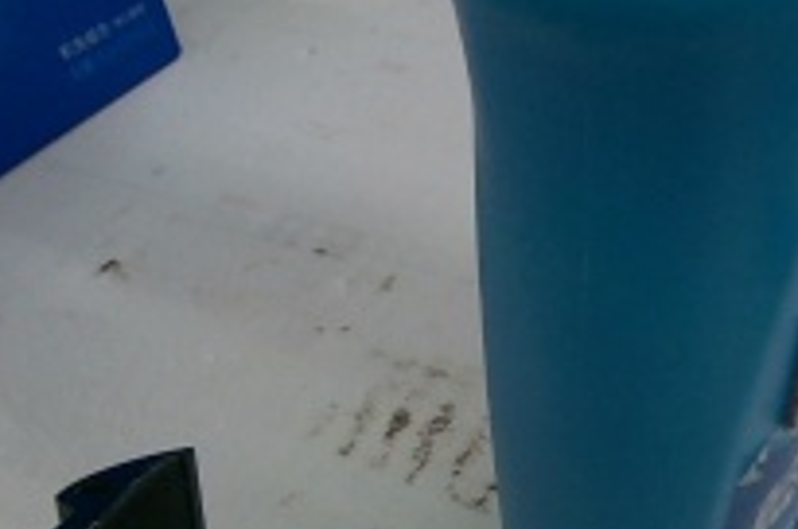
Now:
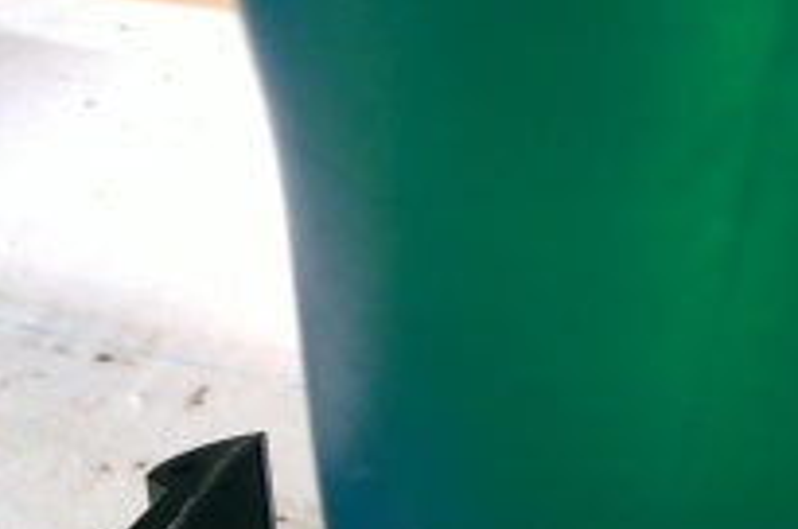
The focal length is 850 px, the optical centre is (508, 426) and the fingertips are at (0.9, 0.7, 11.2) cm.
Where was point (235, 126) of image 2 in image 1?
[425, 72]
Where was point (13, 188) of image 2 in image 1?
[256, 119]
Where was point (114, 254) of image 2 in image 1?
[329, 173]
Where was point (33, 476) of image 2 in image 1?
[271, 332]
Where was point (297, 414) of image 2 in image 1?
[460, 301]
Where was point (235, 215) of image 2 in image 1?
[422, 145]
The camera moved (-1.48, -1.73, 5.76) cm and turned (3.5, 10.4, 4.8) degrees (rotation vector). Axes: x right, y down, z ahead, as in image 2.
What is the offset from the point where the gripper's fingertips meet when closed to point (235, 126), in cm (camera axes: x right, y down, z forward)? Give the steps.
In image 1: (425, 72)
Lens distortion: small
Without the rotation = (425, 72) rotated by (-3.5, -10.4, -4.8) degrees = (241, 134)
Parallax in y = 134 - 126 = 8 px, too small to triangulate
Estimated depth ~ 30.4 cm
Right of the camera = (x - centre x) * depth / focal length = (235 - 508) * 30.4 / 850 = -9.8 cm
Down from the camera = (y - centre y) * depth / focal length = (126 - 426) * 30.4 / 850 = -10.7 cm
Offset = (right, down, depth) - fingertips = (-9.8, -10.7, 30.4) - (0.9, 0.7, 11.2) = (-10.7, -11.4, 19.2) cm
Between the fingers? no
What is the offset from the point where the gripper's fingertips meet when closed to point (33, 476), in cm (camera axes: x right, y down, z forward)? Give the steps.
In image 1: (271, 332)
Lens distortion: small
Without the rotation = (271, 332) rotated by (-3.5, -10.4, -4.8) degrees = (90, 408)
Parallax in y = 408 - 476 = -68 px
Pixels from centre = 408 - 426 = -18 px
Depth = (focal length * move down - pixels from centre * move ahead) / parallax = (850 * (-1.73) - (-18) * 5.76) / (-68) = (-1470.5 - (-103.68)) / (-68) = -1366.82 / (-68) = 20.1 cm
Right of the camera ~ -11.4 cm
Down from the camera ~ 1.2 cm
Offset = (right, down, depth) - fingertips = (-11.4, 1.2, 20.1) - (0.9, 0.7, 11.2) = (-12.3, 0.5, 8.9) cm
Between the fingers? no
